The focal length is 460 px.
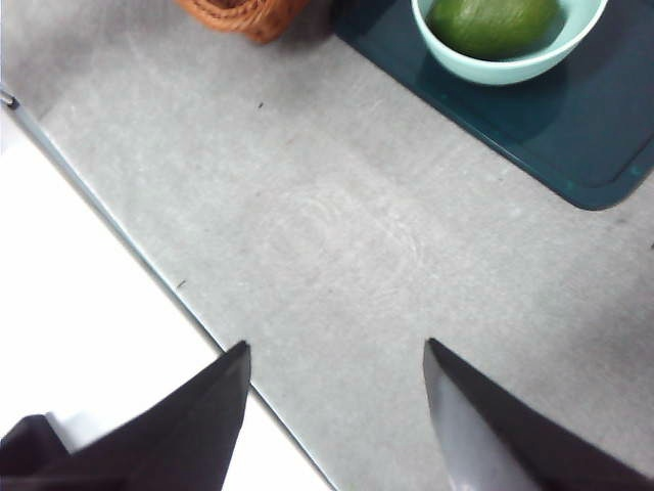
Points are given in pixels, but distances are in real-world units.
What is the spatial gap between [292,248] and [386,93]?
5.57 inches

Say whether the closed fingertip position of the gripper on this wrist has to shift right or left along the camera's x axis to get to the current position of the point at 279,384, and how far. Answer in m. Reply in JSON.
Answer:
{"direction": "left", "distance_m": 0.040}

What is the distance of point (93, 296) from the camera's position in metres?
0.37

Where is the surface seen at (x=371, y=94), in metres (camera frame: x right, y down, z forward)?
(0.029, -0.118, 0.363)

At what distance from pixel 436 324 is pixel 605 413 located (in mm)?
111

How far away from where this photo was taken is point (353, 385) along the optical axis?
1.028 feet

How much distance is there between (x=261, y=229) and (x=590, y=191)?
0.23 metres

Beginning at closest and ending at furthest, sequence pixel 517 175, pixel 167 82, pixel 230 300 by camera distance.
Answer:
pixel 517 175
pixel 230 300
pixel 167 82

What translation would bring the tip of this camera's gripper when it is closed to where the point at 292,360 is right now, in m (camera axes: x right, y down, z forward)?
(-0.031, 0.053, 0.203)

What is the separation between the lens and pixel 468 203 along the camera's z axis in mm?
327

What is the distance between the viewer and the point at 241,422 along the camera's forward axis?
112 millimetres

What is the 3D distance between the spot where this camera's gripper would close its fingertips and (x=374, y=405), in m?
0.20

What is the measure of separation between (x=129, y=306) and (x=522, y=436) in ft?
1.13

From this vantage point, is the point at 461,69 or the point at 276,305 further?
the point at 276,305

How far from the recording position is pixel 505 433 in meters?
0.08

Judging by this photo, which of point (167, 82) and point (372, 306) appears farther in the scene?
point (167, 82)

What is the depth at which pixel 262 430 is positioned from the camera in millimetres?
319

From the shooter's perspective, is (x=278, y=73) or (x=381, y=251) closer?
(x=381, y=251)

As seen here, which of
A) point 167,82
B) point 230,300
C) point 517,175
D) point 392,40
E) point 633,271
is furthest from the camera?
point 167,82

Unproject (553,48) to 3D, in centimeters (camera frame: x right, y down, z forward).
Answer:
(15.1, -13.6, 32.1)

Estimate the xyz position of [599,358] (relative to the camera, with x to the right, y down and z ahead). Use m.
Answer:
(0.163, 0.071, 0.287)

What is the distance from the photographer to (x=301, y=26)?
0.39 m

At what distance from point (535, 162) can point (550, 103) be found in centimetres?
4.6

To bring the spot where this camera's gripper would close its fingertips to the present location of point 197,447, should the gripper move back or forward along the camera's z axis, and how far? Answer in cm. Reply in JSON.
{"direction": "back", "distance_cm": 3.6}

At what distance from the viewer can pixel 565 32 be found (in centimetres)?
31.5

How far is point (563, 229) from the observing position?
30.9cm

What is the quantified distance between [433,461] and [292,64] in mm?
317
